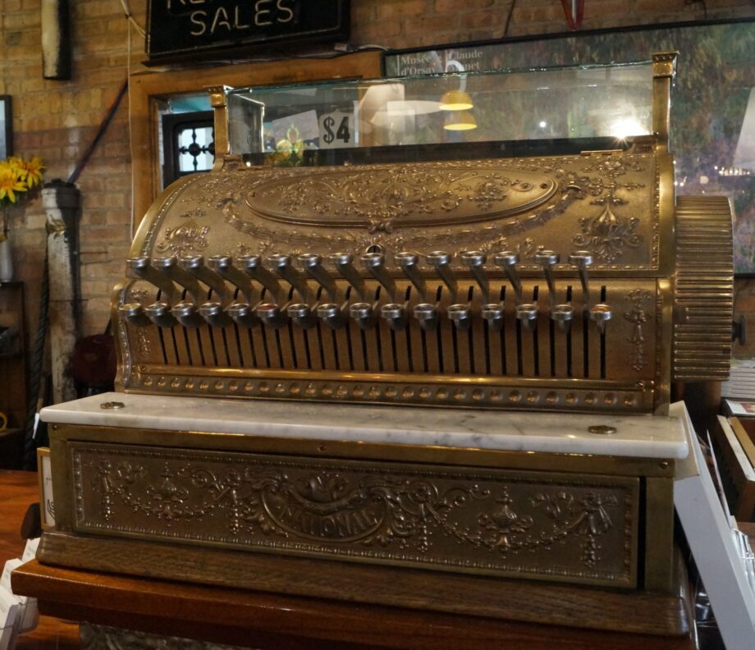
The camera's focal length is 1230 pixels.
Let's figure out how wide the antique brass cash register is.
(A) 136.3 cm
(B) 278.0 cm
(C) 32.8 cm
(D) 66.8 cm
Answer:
D
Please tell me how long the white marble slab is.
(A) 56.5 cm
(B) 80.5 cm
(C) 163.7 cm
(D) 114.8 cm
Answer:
A
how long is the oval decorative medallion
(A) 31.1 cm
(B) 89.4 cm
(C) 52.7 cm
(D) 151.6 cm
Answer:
A
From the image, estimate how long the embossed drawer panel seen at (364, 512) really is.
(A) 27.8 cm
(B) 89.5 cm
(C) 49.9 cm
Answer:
C
